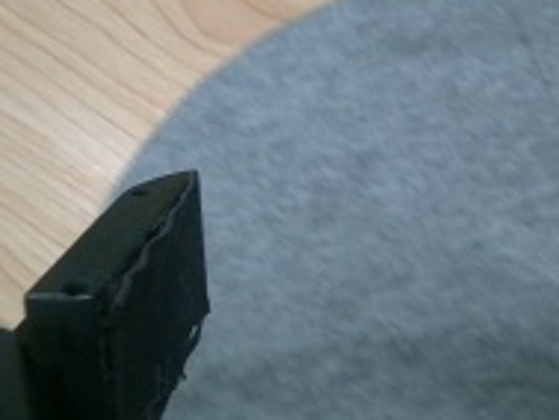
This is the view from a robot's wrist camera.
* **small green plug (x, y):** Not visible
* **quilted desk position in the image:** Not in frame
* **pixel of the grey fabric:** [474, 261]
